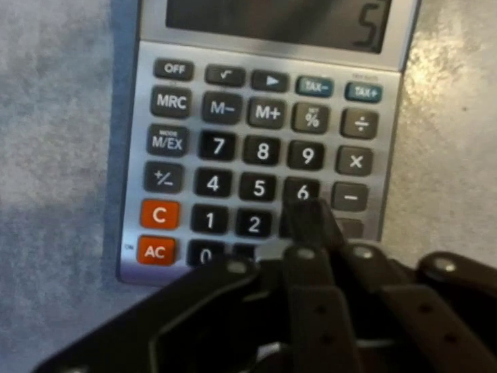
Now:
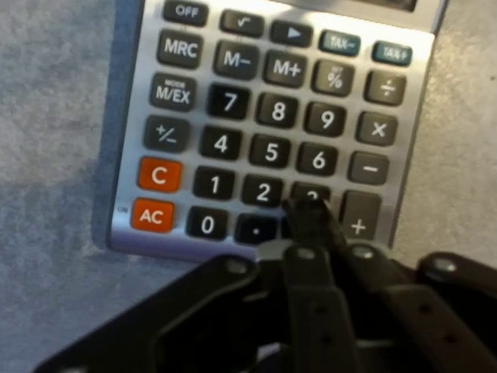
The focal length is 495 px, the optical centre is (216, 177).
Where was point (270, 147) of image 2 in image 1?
[258, 183]
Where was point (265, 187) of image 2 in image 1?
[255, 220]
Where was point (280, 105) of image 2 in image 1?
[264, 145]
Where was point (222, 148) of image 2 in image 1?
[214, 187]
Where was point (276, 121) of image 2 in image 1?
[261, 159]
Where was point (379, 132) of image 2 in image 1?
[357, 164]
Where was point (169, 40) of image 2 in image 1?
[161, 95]
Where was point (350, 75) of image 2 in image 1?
[326, 115]
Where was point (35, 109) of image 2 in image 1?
[48, 159]
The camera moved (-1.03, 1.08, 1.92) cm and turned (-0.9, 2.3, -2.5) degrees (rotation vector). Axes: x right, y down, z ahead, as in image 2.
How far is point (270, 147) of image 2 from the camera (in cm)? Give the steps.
In image 1: (258, 183)
Lens distortion: small
Without the rotation = (258, 183) rotated by (0.9, -2.3, 2.5) degrees = (238, 177)
Shift in x = 238 - 270 = -32 px
Pixels from centre = 238 - 216 = 22 px
Depth = (focal length * move right - pixels from centre * move ahead) / shift = (495 * (-1.03) - 22 * 1.92) / (-32) = (-509.85 - 42.24) / (-32) = -552.09 / (-32) = 17.3 cm
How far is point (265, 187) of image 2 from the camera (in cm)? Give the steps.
In image 1: (255, 220)
Lens distortion: small
Without the rotation = (255, 220) rotated by (0.9, -2.3, 2.5) degrees = (233, 213)
Shift in x = 233 - 265 = -32 px
Pixels from centre = 233 - 216 = 17 px
Depth = (focal length * move right - pixels from centre * move ahead) / shift = (495 * (-1.03) - 17 * 1.92) / (-32) = (-509.85 - 32.64) / (-32) = -542.49 / (-32) = 17.0 cm
